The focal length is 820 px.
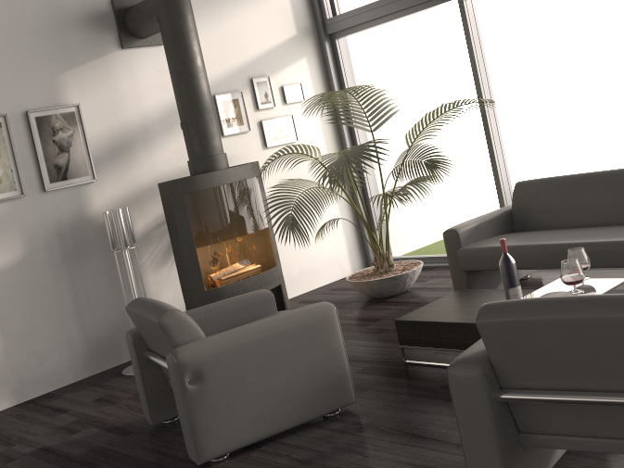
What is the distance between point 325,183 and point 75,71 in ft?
8.21

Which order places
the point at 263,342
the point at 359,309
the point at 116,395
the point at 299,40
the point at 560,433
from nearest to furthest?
the point at 560,433 < the point at 263,342 < the point at 116,395 < the point at 359,309 < the point at 299,40

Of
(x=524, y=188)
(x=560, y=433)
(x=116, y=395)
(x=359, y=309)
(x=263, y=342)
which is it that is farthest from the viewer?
(x=359, y=309)

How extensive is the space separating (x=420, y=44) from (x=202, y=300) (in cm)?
401

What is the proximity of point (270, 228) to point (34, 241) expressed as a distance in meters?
1.68

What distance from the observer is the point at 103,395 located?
5.41 metres

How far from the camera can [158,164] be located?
6.41m

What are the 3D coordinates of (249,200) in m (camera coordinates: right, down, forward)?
(-0.46, -0.25, 6.08)

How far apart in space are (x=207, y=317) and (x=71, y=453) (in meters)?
0.96

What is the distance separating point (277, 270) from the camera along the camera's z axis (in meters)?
6.30

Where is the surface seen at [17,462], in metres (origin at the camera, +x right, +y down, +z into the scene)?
(-1.53, 1.19, 4.46)

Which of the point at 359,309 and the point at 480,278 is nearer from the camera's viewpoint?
the point at 480,278

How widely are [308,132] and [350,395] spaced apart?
3773 millimetres

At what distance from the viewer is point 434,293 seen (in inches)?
243

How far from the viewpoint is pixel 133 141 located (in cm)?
629

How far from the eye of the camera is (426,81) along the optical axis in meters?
8.48

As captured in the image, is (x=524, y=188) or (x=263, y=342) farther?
(x=524, y=188)

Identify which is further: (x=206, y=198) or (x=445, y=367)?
(x=206, y=198)

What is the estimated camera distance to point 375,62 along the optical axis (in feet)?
26.3

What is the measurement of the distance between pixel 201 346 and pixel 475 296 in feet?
5.72

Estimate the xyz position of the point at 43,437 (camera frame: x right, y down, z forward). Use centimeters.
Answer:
(-151, 114, 479)

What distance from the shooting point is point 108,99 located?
6.16m

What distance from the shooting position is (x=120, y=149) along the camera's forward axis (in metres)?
6.22
